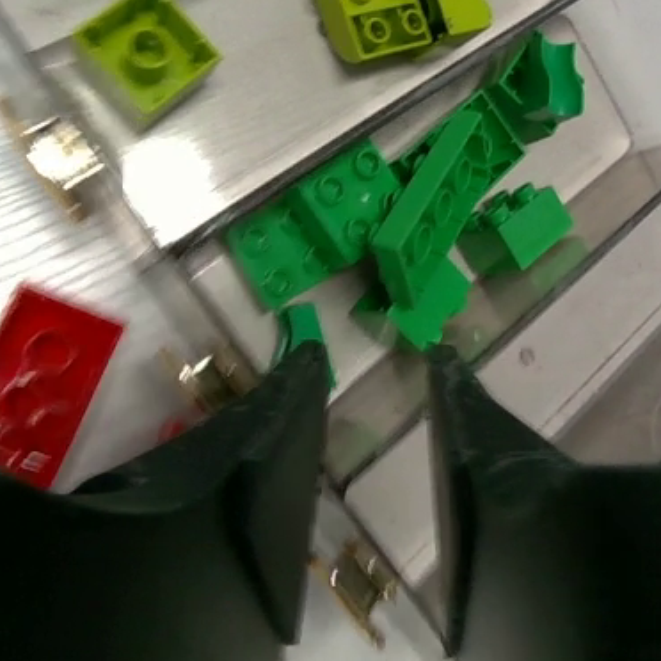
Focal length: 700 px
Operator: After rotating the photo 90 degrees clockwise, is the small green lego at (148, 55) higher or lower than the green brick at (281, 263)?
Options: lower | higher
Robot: higher
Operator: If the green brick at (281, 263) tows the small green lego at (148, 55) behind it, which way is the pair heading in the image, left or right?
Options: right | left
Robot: right
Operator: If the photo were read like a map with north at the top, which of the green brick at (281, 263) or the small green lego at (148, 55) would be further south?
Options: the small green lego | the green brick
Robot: the green brick
